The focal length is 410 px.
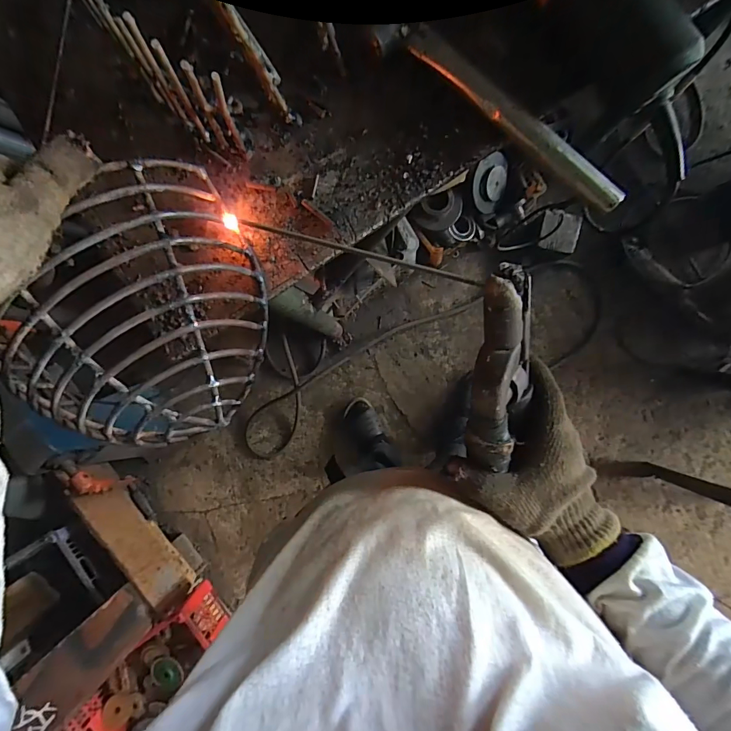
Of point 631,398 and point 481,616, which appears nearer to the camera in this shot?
point 481,616

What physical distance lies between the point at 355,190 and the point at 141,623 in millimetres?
1136

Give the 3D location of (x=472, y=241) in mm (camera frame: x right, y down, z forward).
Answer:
(303, -351, 1172)

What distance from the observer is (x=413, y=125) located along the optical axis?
0.346m

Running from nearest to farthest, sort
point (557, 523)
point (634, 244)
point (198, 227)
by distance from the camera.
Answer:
1. point (557, 523)
2. point (198, 227)
3. point (634, 244)

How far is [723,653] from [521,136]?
39.6cm

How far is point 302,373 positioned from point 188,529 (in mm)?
617

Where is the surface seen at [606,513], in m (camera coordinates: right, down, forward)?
(0.197, 0.121, 0.338)

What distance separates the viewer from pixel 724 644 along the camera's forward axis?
0.285 metres

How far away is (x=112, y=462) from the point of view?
1228mm

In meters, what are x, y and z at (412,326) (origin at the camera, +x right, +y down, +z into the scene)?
(0.139, -0.115, 1.226)

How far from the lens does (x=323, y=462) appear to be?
1.271 m

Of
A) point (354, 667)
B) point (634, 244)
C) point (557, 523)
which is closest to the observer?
point (354, 667)

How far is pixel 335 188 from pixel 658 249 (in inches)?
47.42

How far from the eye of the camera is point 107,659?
2.929 ft

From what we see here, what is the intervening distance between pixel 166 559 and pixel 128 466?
31.5cm

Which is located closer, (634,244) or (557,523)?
(557,523)

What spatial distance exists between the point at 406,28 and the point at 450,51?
3.9 cm

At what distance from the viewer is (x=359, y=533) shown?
0.284 meters

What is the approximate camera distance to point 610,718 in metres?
0.187

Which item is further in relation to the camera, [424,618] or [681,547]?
[681,547]

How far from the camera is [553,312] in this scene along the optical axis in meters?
1.212

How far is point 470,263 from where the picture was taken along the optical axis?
1.210 metres
